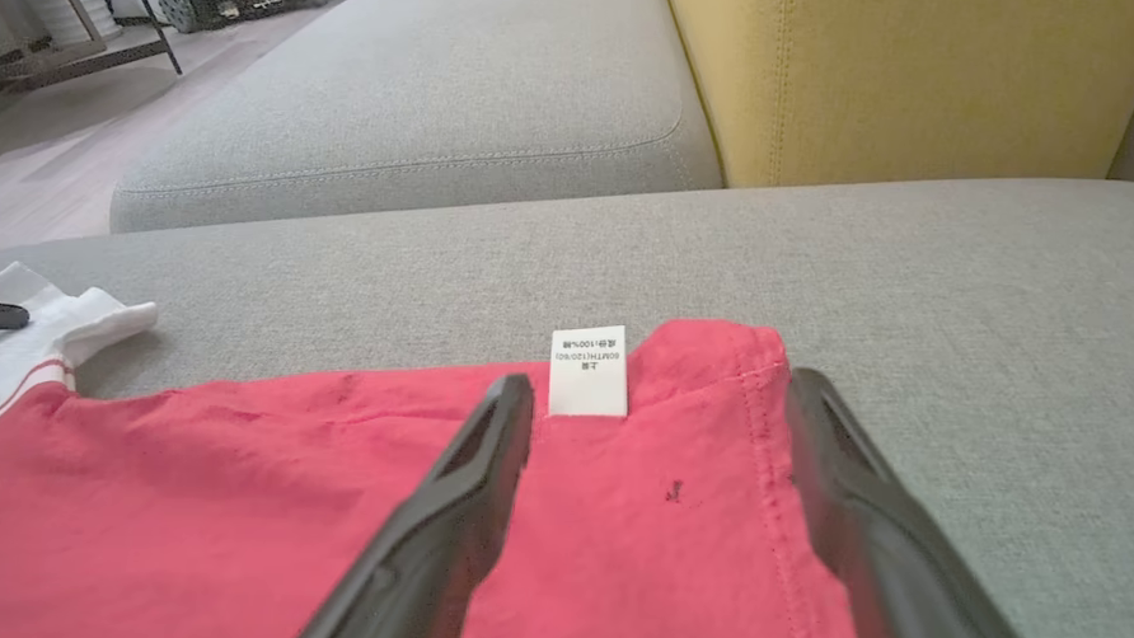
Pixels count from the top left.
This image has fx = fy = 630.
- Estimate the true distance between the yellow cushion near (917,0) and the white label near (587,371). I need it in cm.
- about 36.2cm
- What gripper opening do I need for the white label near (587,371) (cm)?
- about 2.6cm
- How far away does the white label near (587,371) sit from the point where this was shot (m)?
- about 0.213m
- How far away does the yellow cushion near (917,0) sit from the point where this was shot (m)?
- about 0.407m
